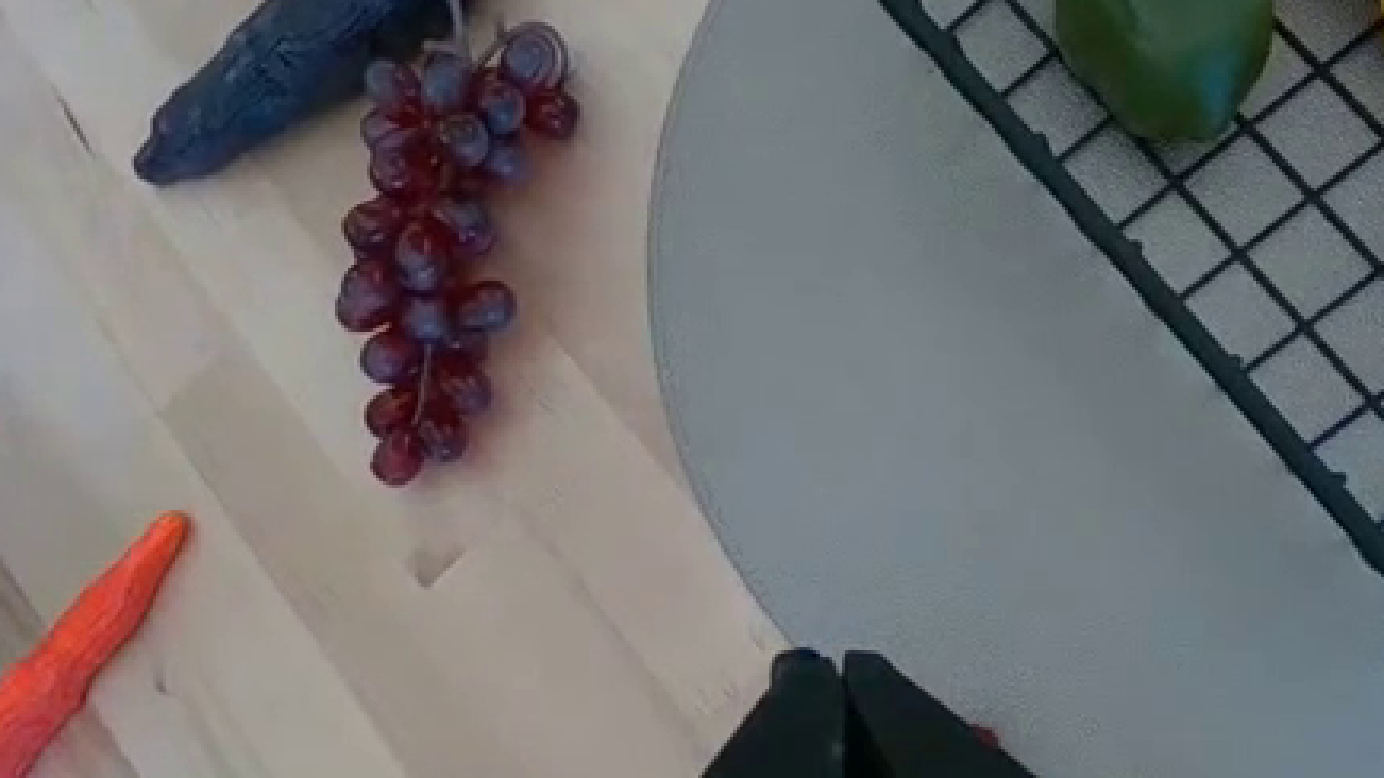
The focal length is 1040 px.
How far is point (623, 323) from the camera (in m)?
0.353
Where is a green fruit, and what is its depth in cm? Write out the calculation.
Pixel: (1165, 11)
Edge pixels: (1060, 44), (1270, 44)
Span in pixels = 1270 - 1060 = 210 px
Actual span ≈ 5.7 cm
Distance from the camera = focal length · actual span / span in pixels = 1040 · 5.7 / 210 = 28.2 cm
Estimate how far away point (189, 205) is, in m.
0.403
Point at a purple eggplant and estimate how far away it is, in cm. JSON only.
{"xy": [355, 11], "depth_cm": 35.2}
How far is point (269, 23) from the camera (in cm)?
36.1
